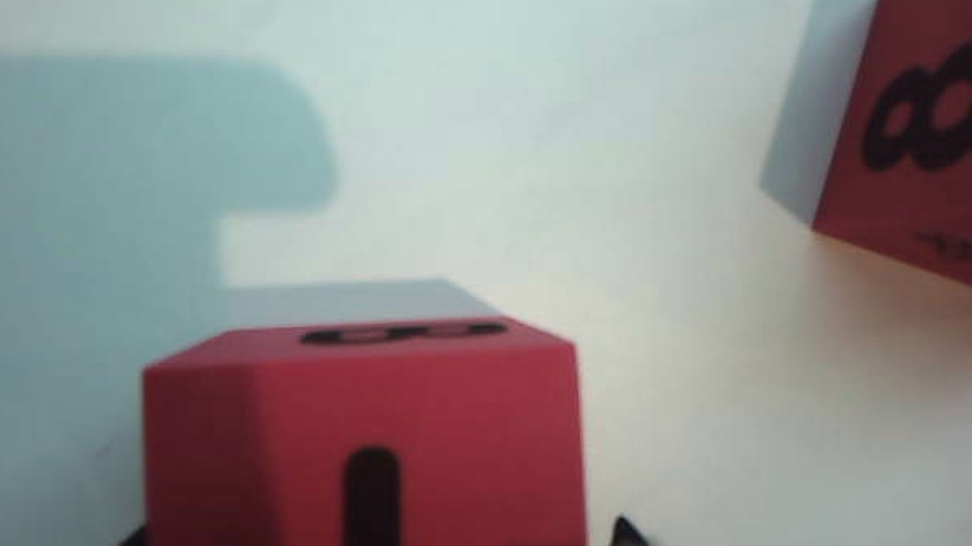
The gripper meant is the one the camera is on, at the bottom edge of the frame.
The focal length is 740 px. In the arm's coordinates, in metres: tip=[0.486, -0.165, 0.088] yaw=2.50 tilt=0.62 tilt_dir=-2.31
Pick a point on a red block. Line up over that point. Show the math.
Red block: at (365, 491)
Going straight down, the gripper lands at: (390, 544)
Error right in the image: about -0.003 m
Error up in the image: about 0.009 m
Image right, in the arm's axes = (cos(yaw), sin(yaw)) = (cos(2.50), sin(2.50)) = (-0.801, 0.598)
Image up, in the arm's axes = (-sin(yaw), cos(yaw)) = (-0.598, -0.801)
Move = error right * image right + error up * image up = -0.003 * (-0.801, 0.598) + 0.009 * (-0.598, -0.801) = (-0.003, -0.009) m
Goal = tip + move = (0.486, -0.165) + (-0.003, -0.009) = (0.483, -0.174) m
Length of the move = sqrt((-0.003)^2 + (-0.009)^2) = 0.009 m
Lined up before the move (within 0.02 m)? 0.009 < 0.02, so yes
